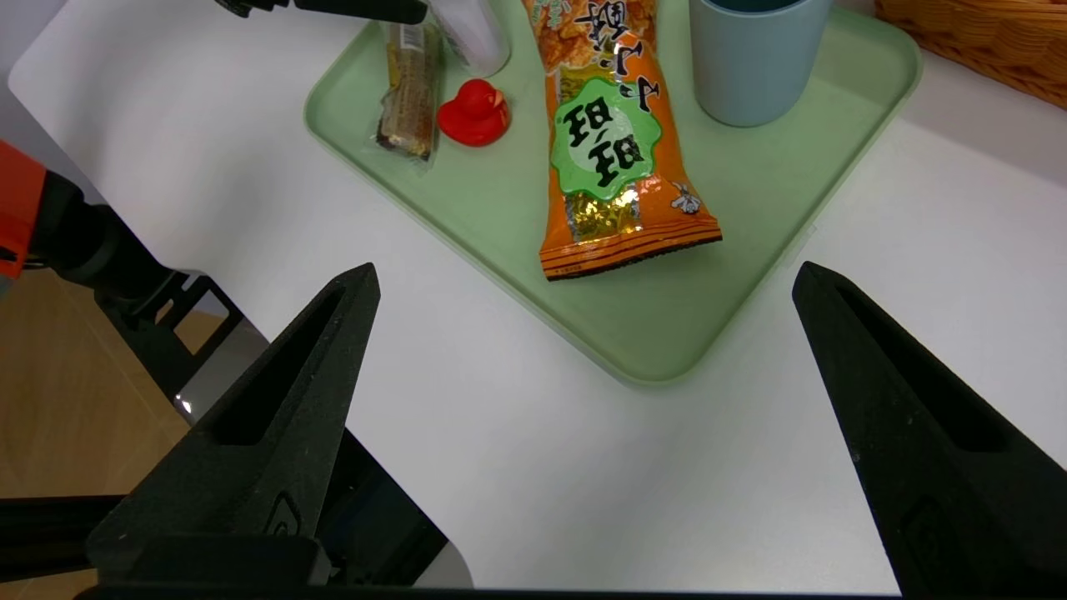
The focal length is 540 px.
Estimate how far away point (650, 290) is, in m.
0.33
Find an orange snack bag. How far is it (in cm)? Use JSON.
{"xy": [628, 213], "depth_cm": 31.8}
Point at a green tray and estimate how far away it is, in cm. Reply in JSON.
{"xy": [643, 313], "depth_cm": 33.1}
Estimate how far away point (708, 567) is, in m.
0.29
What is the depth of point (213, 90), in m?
0.51
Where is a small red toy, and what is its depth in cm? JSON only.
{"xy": [472, 115], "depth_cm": 37.3}
